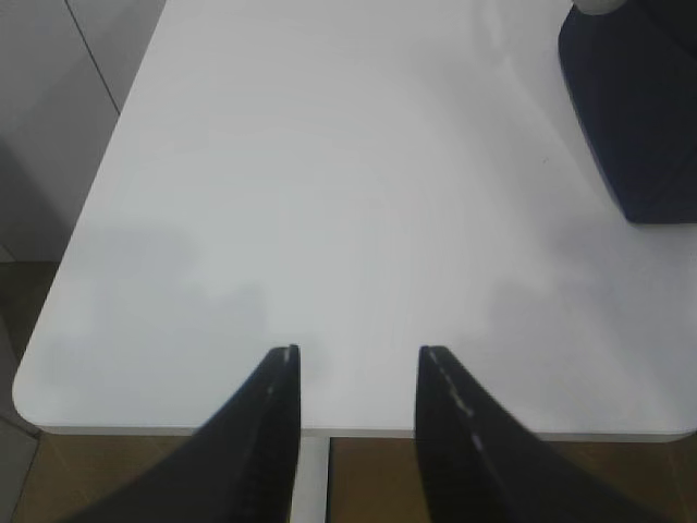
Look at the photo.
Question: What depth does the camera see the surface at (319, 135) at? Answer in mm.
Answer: 441

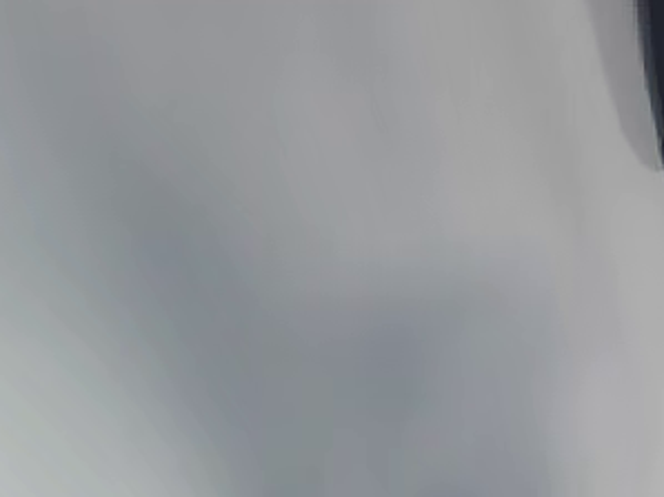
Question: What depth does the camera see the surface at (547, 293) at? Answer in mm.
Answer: 315

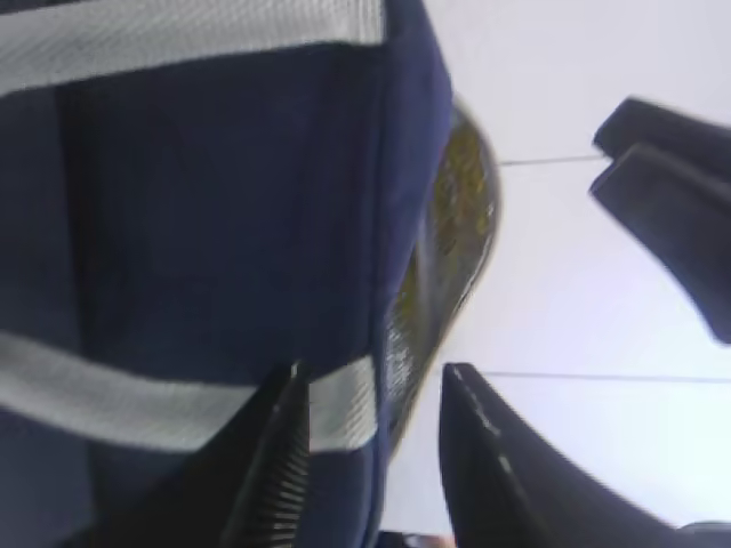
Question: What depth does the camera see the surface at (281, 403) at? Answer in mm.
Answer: 96

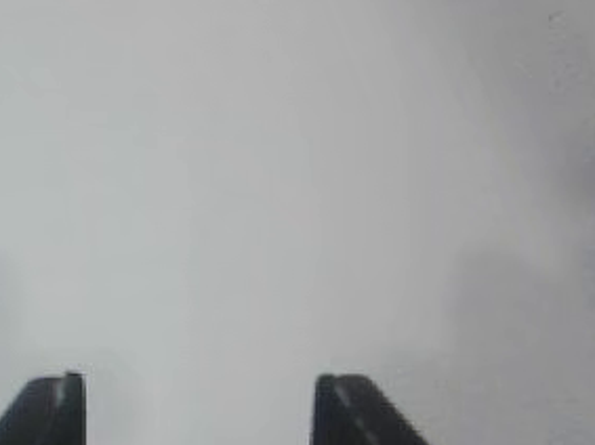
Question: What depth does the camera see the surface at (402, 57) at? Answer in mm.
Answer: 420

